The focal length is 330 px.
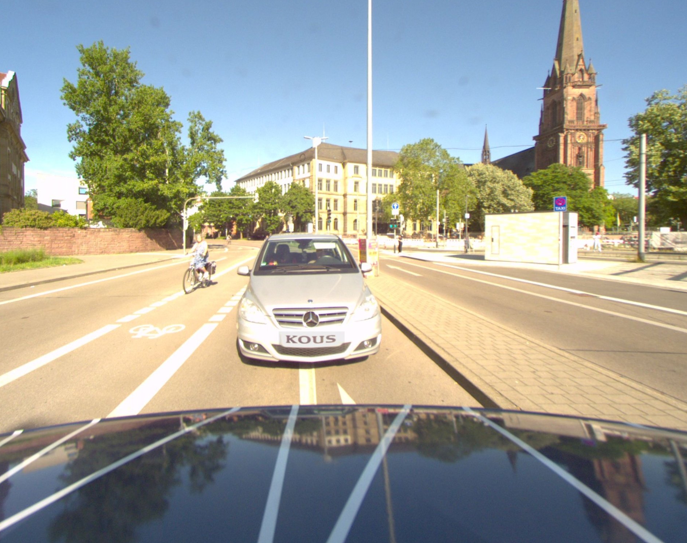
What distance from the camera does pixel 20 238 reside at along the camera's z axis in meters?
19.7

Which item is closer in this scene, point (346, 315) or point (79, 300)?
point (346, 315)

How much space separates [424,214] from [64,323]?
7576 cm

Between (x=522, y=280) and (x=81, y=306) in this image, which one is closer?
(x=81, y=306)

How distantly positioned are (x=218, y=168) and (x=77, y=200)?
6124cm

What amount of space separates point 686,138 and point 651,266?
150 ft

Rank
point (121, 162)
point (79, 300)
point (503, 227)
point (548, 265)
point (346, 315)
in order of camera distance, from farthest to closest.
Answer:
1. point (121, 162)
2. point (503, 227)
3. point (548, 265)
4. point (79, 300)
5. point (346, 315)

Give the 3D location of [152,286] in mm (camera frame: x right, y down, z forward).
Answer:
(-6764, 559, 10898)

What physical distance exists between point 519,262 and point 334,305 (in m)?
19.1

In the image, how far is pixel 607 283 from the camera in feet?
43.1

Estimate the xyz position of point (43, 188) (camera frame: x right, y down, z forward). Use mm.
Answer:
(-66721, -18139, 63251)

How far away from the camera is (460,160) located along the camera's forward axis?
65.8m

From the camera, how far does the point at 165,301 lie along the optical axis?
8468 mm

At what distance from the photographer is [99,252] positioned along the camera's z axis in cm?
2476

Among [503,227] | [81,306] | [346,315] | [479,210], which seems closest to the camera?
[346,315]

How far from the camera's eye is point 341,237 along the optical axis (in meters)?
65.5

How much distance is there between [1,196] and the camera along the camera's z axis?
3288 centimetres

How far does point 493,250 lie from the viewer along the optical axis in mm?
21205

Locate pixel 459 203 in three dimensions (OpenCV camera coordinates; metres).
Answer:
(21.68, -13.32, 67.18)

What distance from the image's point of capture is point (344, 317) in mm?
3743

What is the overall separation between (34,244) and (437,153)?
65.3 m

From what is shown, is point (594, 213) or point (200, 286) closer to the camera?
point (200, 286)

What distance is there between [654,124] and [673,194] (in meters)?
10.3
